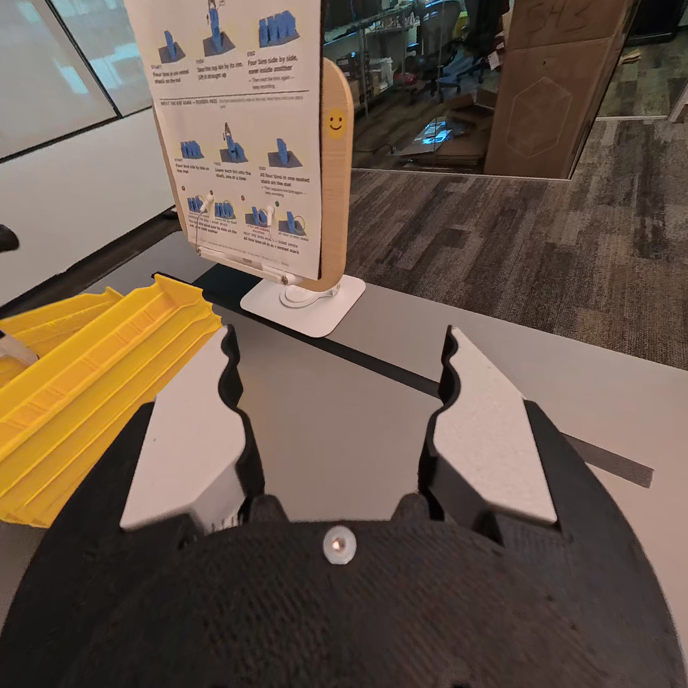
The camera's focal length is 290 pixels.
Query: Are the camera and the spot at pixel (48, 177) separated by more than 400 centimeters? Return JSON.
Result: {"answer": false}
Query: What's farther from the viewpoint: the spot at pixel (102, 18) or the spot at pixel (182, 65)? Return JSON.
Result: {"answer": "spot at pixel (102, 18)"}
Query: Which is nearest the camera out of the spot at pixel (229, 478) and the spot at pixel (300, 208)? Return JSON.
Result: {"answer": "spot at pixel (229, 478)"}
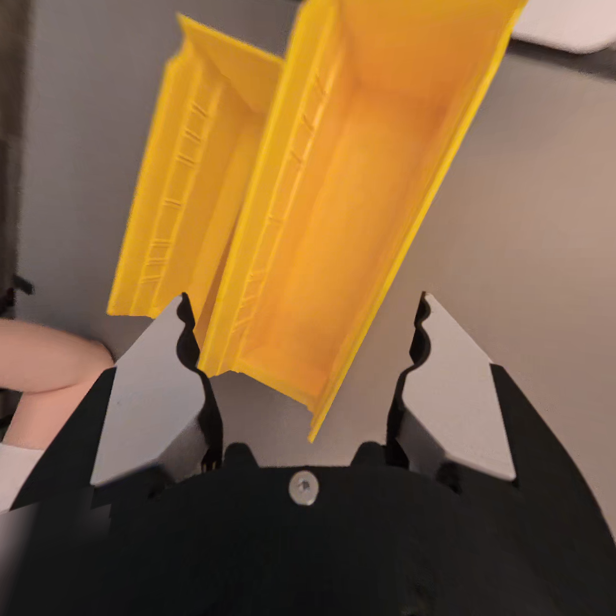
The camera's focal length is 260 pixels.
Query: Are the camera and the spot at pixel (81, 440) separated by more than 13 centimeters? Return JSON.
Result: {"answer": false}
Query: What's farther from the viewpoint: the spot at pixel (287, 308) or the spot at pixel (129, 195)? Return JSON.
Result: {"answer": "spot at pixel (129, 195)"}
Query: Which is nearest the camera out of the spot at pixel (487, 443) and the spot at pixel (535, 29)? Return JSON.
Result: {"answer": "spot at pixel (487, 443)"}
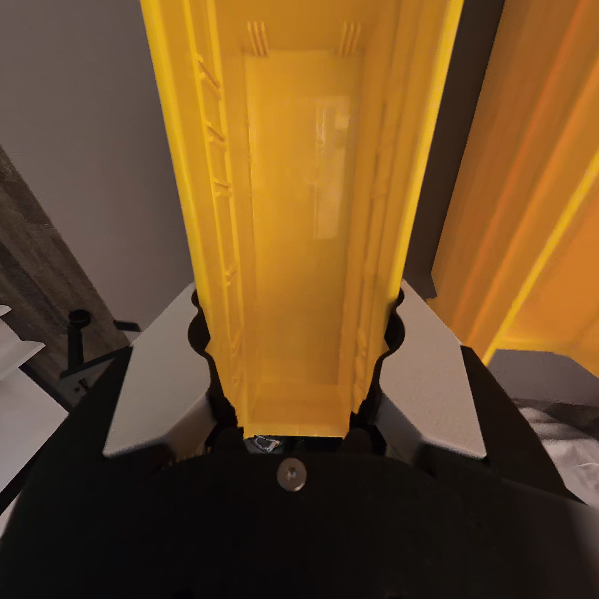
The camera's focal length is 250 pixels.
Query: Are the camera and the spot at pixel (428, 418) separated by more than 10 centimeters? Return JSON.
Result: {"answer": false}
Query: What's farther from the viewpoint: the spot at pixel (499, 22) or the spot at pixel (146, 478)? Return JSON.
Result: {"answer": "spot at pixel (499, 22)"}
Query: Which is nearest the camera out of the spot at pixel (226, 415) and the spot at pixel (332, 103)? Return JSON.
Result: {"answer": "spot at pixel (226, 415)"}
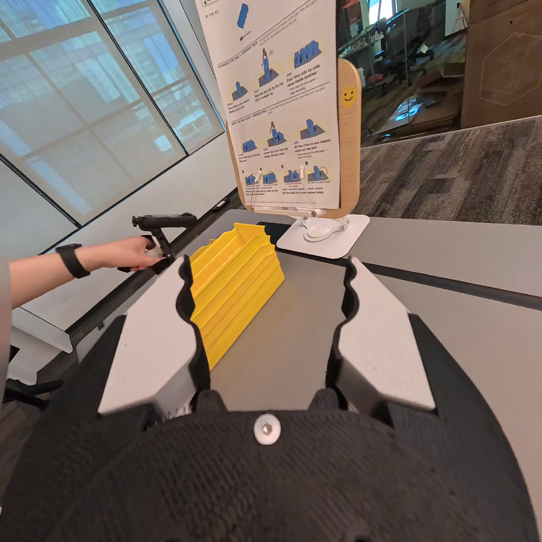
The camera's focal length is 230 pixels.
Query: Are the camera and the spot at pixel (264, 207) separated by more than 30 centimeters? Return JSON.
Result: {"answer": true}
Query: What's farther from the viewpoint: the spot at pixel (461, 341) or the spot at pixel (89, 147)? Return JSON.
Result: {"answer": "spot at pixel (89, 147)"}
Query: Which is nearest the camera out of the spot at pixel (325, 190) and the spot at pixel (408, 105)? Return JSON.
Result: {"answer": "spot at pixel (325, 190)"}
